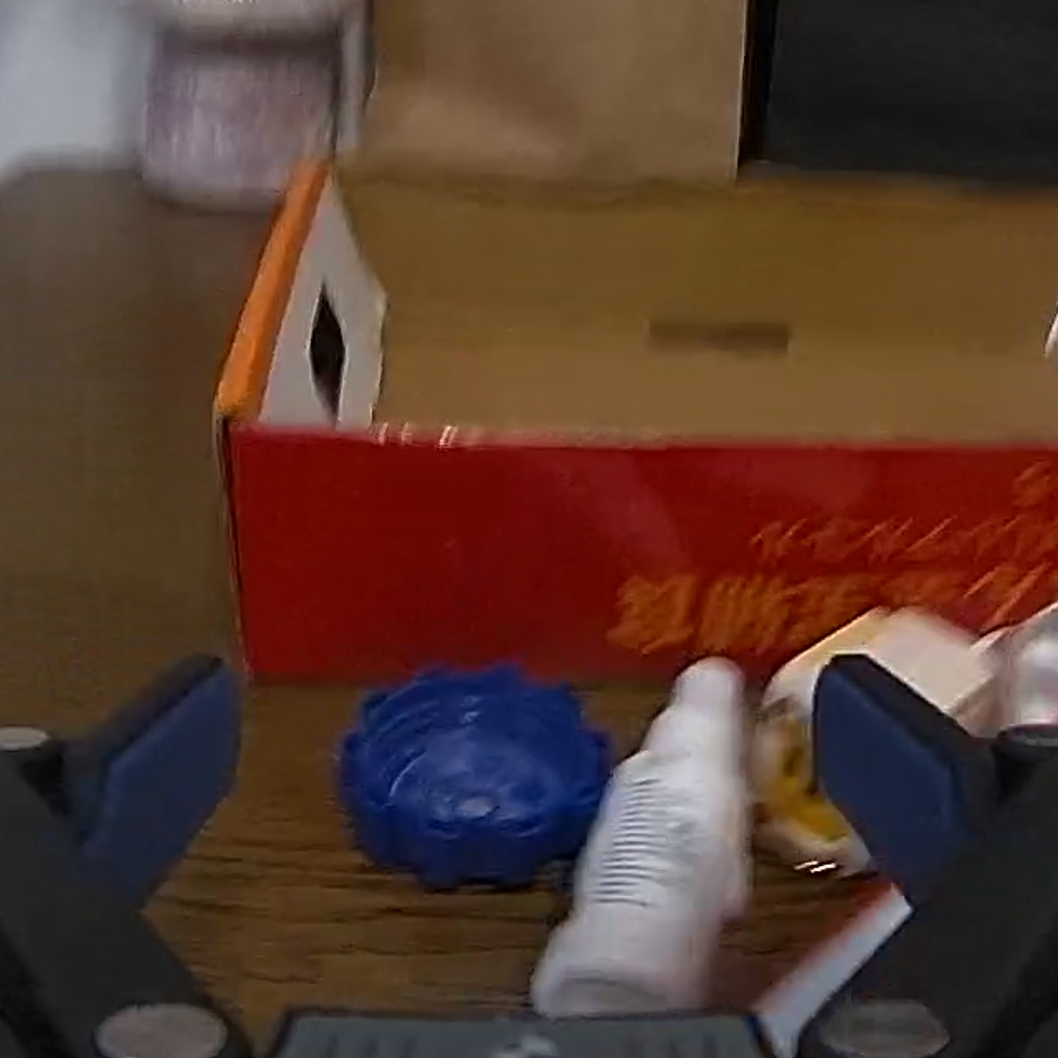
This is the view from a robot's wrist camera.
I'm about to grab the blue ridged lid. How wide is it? I'd estimate 5.5 cm.
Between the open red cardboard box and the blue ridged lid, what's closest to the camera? The blue ridged lid.
